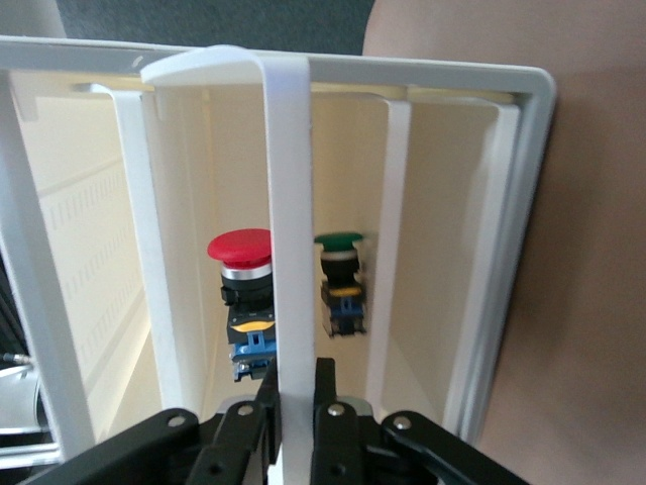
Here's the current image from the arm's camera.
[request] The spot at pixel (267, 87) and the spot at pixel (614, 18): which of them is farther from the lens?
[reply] The spot at pixel (614, 18).
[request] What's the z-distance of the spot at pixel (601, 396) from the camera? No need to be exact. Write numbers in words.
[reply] Nineteen centimetres.
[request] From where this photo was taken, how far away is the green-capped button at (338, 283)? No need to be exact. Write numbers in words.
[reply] Thirty-one centimetres.
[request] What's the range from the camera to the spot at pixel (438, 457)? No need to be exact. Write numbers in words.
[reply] Ten centimetres.
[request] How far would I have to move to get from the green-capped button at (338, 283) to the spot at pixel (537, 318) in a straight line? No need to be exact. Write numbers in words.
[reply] Fourteen centimetres.
